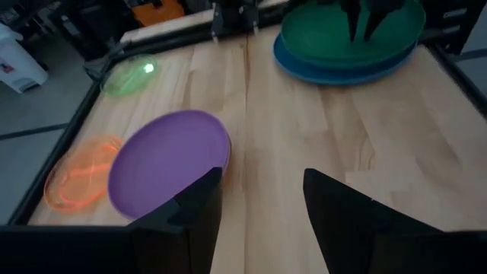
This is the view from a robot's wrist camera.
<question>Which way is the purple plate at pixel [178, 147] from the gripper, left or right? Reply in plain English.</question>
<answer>For the purple plate, it's left.</answer>
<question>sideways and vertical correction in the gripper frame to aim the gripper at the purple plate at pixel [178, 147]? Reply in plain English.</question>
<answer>You'd move 0.123m left and 0.098m down.</answer>
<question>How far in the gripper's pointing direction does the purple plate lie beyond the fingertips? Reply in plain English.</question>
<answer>0.288m more.</answer>
